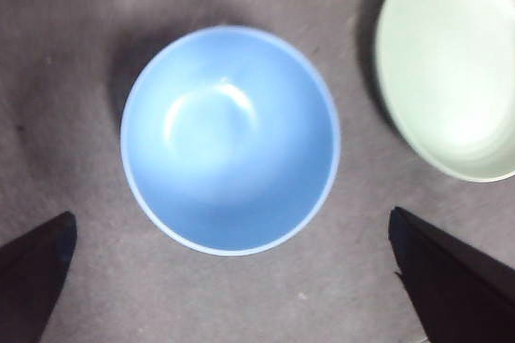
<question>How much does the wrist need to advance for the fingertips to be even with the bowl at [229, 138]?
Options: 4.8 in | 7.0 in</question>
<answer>7.0 in</answer>
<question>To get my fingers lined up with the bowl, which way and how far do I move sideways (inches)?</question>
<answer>left: 0.2 in</answer>
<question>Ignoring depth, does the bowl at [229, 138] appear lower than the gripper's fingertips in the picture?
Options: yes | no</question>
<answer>no</answer>
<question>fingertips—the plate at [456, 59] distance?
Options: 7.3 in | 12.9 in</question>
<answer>12.9 in</answer>
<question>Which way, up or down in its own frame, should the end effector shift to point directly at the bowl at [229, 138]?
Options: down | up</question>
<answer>down</answer>
